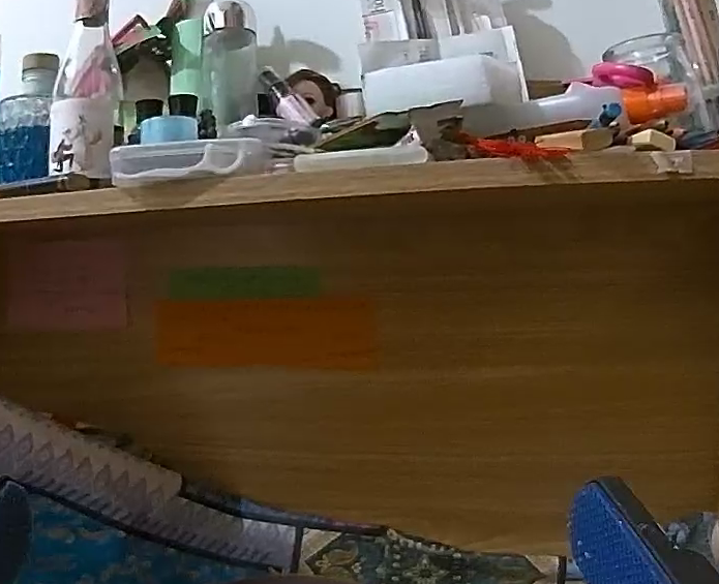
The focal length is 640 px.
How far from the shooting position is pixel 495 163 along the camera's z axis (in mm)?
308

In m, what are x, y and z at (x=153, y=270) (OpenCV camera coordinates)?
(-0.189, -0.021, 0.567)

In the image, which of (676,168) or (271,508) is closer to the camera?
(676,168)

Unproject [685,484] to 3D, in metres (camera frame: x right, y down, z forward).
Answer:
(0.295, 0.169, 0.502)

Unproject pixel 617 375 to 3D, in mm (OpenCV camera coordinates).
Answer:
(220, 69, 510)

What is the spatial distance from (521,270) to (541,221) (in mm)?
43

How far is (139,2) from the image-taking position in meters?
0.57

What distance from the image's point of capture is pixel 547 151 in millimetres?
310

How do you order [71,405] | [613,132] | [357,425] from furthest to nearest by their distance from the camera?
[71,405] > [357,425] > [613,132]

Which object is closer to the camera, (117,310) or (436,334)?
(436,334)

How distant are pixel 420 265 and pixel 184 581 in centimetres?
34.0

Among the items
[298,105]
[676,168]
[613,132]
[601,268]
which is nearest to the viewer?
[676,168]

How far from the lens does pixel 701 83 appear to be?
412 millimetres

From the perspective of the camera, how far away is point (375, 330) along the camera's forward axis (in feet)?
1.77

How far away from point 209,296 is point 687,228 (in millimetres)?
423

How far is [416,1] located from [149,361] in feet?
1.30

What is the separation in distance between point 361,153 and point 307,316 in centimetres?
24.5

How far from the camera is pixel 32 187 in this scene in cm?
35.9

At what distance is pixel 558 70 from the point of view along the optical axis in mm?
517

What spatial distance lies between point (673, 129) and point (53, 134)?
385 mm

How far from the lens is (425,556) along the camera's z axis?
51.8cm

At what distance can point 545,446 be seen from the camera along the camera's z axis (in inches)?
20.62

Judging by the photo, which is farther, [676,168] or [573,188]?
[573,188]
